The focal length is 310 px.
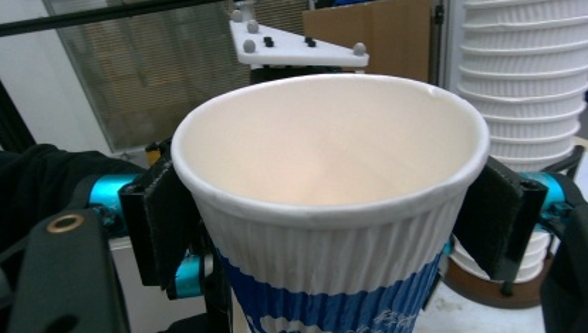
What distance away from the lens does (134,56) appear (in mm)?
2255

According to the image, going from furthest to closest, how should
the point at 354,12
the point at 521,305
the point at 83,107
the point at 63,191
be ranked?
the point at 83,107 → the point at 354,12 → the point at 63,191 → the point at 521,305

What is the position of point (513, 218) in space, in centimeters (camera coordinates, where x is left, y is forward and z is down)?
(-5.0, 7.0, 1.2)

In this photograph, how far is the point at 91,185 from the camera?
0.082m

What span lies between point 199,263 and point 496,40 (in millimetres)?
219

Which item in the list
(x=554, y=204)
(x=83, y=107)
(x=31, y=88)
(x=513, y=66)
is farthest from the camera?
(x=83, y=107)

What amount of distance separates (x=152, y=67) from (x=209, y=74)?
0.418 meters

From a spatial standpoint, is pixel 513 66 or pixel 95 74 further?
pixel 95 74

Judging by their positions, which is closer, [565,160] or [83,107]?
[565,160]

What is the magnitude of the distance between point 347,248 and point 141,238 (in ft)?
0.157

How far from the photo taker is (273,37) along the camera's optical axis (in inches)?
6.38

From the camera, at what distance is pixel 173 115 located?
8.271 ft

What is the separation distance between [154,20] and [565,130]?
8.287ft

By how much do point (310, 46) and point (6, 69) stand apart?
238.2 cm

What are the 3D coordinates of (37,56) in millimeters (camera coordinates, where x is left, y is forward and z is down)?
(1571, 1870, -675)

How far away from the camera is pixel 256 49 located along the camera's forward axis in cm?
14.6

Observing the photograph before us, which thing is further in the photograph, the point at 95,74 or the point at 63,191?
the point at 95,74

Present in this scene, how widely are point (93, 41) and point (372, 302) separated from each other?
2.672 m

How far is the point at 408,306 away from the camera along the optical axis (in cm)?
7.5

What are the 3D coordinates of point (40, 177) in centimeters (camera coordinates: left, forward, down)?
(26.1, 31.4, 1.1)

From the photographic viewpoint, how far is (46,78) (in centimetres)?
192.6

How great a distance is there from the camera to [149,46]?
88.79 inches

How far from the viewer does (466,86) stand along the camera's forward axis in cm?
22.9
